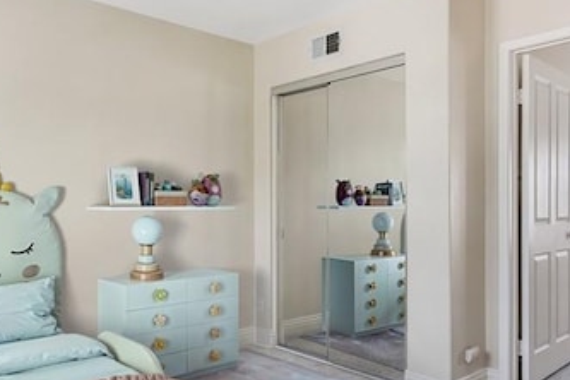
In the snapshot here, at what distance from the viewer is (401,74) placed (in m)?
3.46

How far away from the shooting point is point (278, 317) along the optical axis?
13.7ft

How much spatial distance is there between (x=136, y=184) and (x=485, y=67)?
2.29 meters

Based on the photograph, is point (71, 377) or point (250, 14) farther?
point (250, 14)

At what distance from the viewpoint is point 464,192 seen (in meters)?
3.22

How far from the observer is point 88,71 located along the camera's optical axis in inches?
127

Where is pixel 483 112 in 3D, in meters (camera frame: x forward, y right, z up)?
(3.39, 1.18, 0.46)

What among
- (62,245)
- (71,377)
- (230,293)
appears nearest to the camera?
(71,377)

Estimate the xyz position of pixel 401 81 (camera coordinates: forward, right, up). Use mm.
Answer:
(3462, 710, 680)

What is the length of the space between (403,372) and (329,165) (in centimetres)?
151

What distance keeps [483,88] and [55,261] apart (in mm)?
2798

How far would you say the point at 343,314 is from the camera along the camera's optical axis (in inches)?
153

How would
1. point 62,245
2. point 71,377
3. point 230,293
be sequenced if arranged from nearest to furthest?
point 71,377 < point 62,245 < point 230,293

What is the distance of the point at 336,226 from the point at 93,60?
2065 mm

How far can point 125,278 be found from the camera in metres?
3.29

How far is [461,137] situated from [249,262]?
6.17ft

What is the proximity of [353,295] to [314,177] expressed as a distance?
928mm

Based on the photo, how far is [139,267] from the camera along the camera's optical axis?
3.28 m

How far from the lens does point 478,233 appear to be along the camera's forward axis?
333 centimetres

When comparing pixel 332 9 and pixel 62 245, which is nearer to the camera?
pixel 62 245

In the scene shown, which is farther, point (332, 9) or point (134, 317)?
point (332, 9)

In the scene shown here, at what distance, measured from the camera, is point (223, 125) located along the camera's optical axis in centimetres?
407

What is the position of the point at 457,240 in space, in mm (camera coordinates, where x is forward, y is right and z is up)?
(3151, 970, -299)
